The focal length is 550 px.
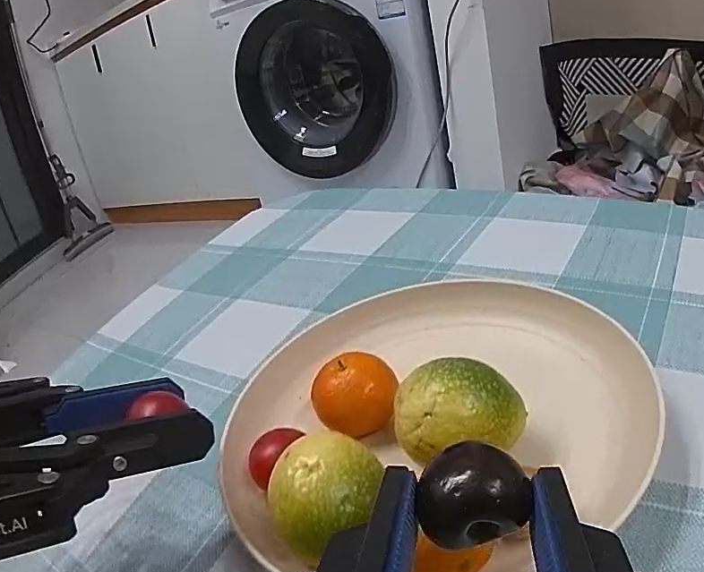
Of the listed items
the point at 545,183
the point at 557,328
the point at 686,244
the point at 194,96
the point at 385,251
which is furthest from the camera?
the point at 194,96

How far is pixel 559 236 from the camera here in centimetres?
41.0

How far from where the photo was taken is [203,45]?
1788mm

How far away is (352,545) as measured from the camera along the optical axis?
8.9 centimetres

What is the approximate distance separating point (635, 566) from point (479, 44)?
1.283m

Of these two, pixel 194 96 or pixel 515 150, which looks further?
pixel 194 96

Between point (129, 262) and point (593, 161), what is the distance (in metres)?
1.829

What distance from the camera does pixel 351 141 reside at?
56.74 inches

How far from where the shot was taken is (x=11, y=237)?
2350 mm

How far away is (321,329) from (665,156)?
4.979 feet

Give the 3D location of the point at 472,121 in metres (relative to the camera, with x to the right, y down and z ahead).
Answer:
(0.294, -0.429, 1.347)

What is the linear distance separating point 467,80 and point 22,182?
221.9 cm

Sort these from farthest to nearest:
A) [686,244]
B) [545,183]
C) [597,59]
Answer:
1. [597,59]
2. [545,183]
3. [686,244]

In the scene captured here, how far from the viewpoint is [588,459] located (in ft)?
0.723

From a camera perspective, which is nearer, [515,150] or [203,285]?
[203,285]

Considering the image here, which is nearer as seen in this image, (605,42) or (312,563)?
(312,563)

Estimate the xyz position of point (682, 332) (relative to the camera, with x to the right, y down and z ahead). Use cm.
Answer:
(19.2, 2.4, 27.9)

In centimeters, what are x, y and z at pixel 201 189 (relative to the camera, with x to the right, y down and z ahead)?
(-63.5, -40.5, 220.6)

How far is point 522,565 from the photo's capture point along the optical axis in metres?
0.186

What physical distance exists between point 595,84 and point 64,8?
8.315ft

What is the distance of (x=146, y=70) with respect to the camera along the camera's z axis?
2015mm

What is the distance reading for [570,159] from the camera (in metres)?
1.752

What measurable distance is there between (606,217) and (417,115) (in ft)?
3.350
